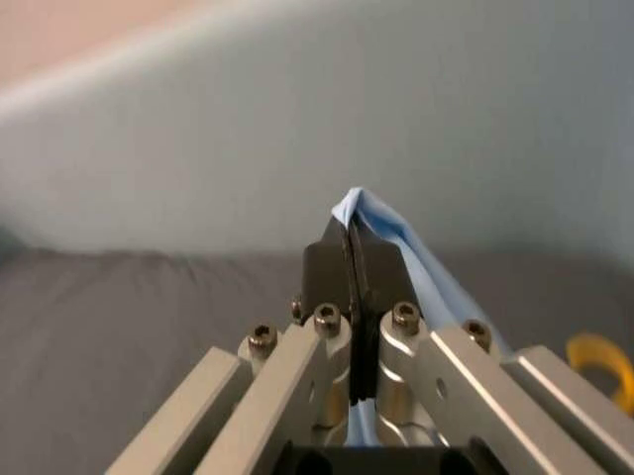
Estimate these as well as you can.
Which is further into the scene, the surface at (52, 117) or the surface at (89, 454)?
The surface at (52, 117).
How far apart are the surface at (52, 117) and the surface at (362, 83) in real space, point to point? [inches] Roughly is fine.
Roughly 29 inches.
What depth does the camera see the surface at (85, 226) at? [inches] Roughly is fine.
Roughly 36 inches.
